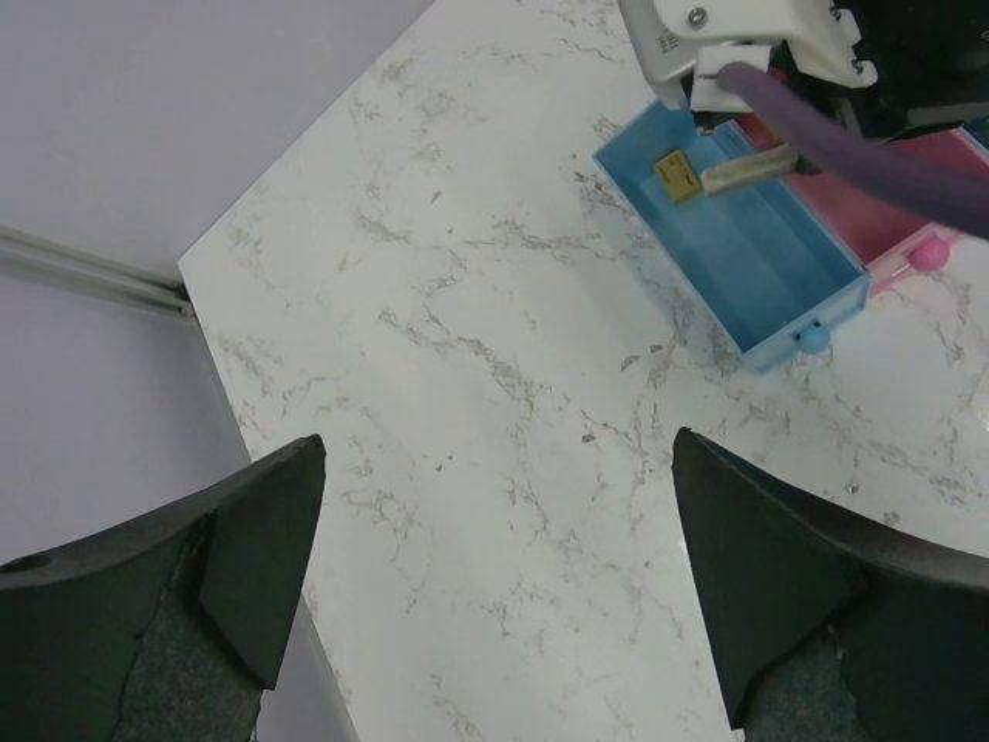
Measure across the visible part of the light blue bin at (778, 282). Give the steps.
Actual span ≈ 18.0 cm
Edges: (635, 119), (829, 343)
Span in the image = √((829 − 635)² + (343 − 119)²) = 296 px
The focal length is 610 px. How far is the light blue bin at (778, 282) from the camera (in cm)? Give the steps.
Depth = focal length × actual span / span in the image = 610 × 18.0 / 296 = 37.1 cm
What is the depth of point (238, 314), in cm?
61.0
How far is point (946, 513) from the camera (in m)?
0.339
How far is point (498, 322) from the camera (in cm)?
48.0
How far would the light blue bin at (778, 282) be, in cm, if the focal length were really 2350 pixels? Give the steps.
Depth = focal length × actual span / span in the image = 2350 × 18.0 / 296 = 142.9 cm
